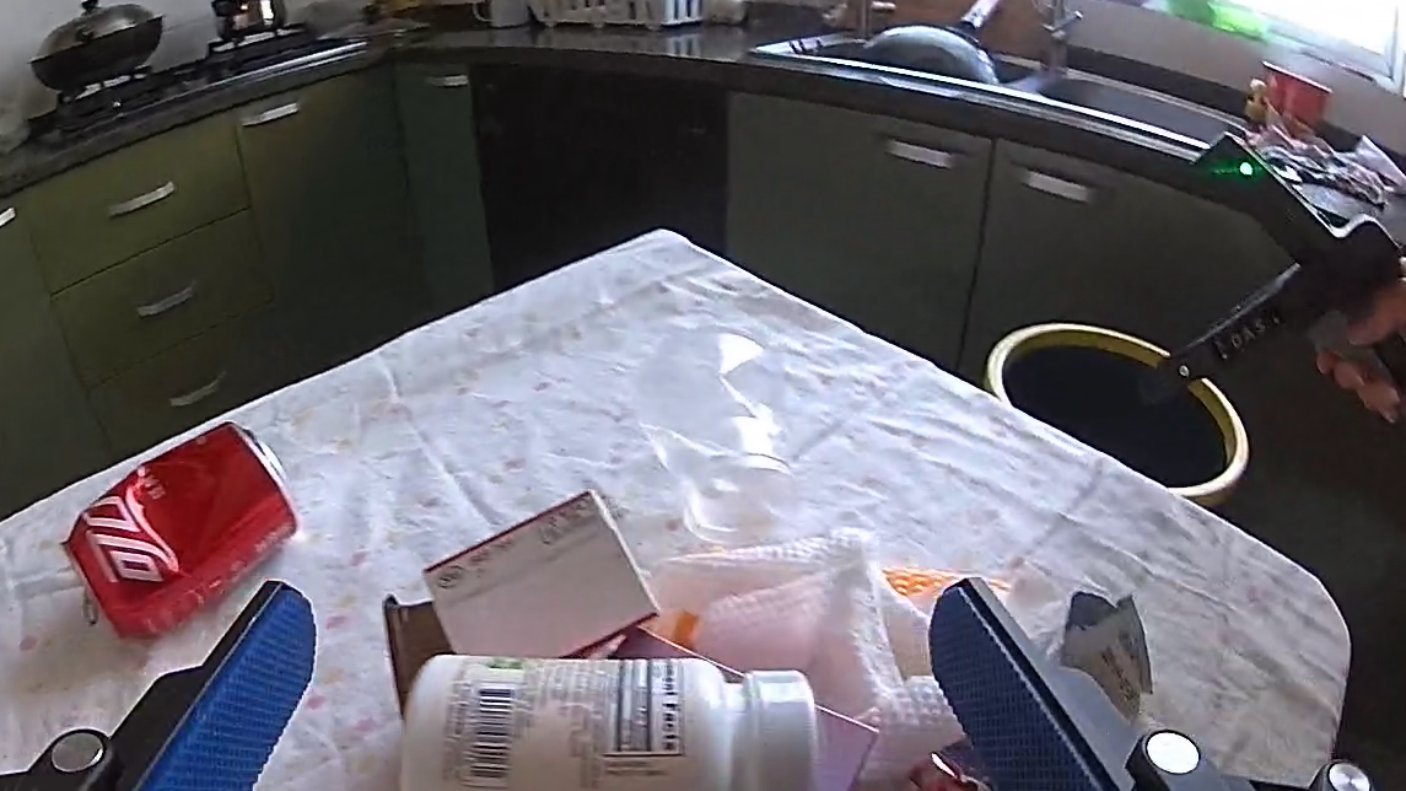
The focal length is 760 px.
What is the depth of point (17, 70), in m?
1.27
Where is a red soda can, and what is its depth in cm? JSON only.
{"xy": [183, 534], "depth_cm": 30.1}
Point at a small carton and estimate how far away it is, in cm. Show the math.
Pixel: (545, 596)
Opposite edges: (447, 641), (629, 550)
Apparent span = sqrt((629 - 447)^2 + (641 - 550)^2) = 203 px
Actual span: about 5.4 cm
Depth = focal length * actual span / apparent span = 760 * 5.4 / 203 = 20.2 cm
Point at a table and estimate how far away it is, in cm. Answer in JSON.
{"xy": [496, 362], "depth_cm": 47.8}
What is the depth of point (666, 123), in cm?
115.0
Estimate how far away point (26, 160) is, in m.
1.09
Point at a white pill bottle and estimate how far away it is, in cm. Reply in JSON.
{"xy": [607, 762], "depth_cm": 13.4}
